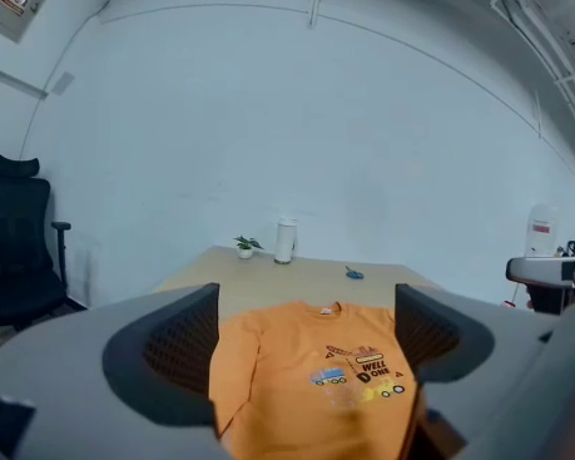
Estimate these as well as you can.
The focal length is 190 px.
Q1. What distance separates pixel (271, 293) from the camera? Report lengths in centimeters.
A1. Around 55cm.

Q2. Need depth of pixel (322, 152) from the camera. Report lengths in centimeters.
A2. Roughly 82cm.

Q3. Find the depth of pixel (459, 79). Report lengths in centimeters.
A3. Close to 73cm.

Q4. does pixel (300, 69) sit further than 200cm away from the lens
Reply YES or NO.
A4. NO

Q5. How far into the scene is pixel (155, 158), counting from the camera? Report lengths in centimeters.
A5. It's about 80cm away.

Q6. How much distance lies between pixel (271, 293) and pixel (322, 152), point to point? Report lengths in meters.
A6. Looks like 0.65m.

